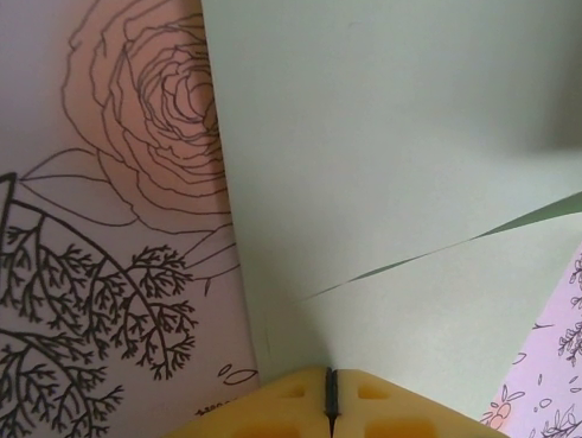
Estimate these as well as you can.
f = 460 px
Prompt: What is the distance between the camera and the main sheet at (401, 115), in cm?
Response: 8.9 centimeters

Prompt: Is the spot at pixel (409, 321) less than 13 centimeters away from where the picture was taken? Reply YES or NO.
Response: YES

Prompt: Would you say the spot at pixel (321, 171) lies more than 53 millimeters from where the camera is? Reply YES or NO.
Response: YES

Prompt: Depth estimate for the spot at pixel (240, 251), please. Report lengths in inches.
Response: 3.2 inches

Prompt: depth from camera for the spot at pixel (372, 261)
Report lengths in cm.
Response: 9.3 centimeters

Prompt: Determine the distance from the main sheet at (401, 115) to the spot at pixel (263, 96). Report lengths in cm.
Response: 2.9 centimeters

